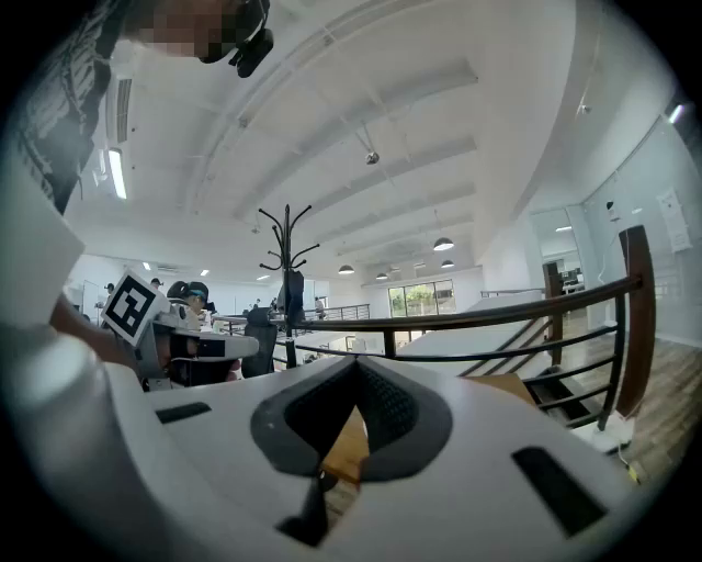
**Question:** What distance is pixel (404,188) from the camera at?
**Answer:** Roughly 3579 mm.

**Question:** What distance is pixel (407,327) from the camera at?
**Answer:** Roughly 882 mm.

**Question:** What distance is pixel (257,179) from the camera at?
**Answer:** Roughly 2778 mm.

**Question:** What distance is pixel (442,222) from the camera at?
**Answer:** Roughly 4573 mm.

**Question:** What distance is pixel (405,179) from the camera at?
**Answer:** Roughly 3304 mm.

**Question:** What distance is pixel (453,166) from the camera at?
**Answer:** Roughly 2806 mm.

